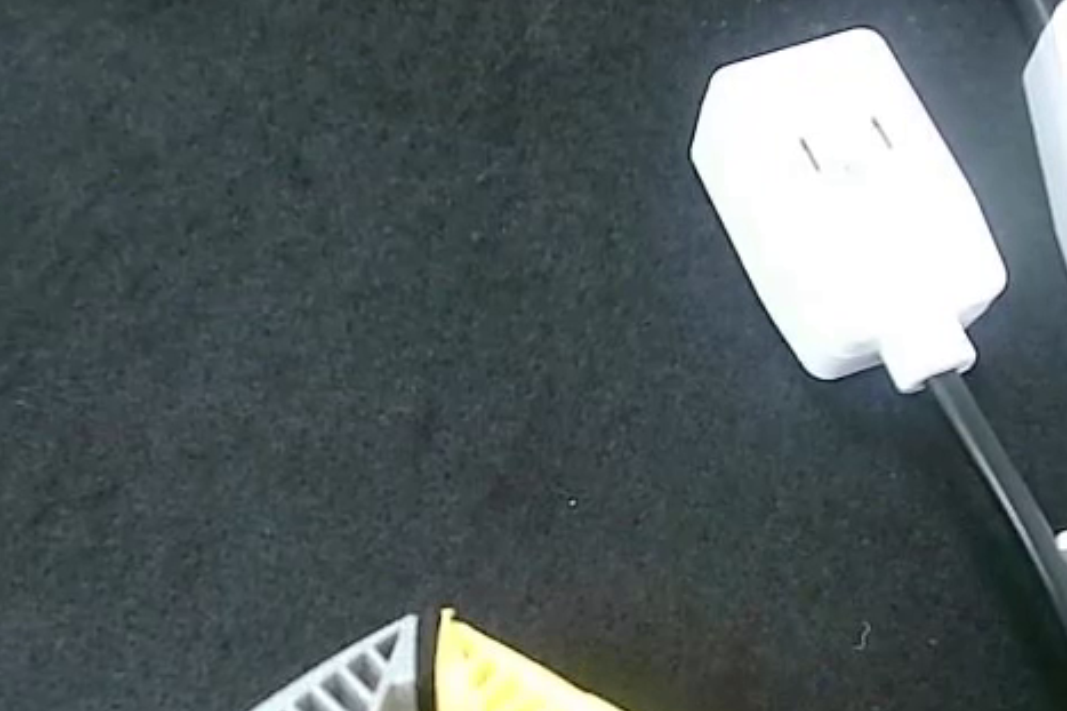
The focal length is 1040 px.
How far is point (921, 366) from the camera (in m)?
0.151
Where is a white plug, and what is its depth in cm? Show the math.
Position in the image: (841, 197)
Edges: (770, 55), (931, 376)
Size in pixels = sqrt((931 - 770)^2 + (376 - 55)^2) = 359 px
Physical size ≈ 5.5 cm
Depth = focal length * physical size / size in pixels = 1040 * 5.5 / 359 = 15.9 cm
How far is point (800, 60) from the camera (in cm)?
15.9
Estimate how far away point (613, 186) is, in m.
0.177
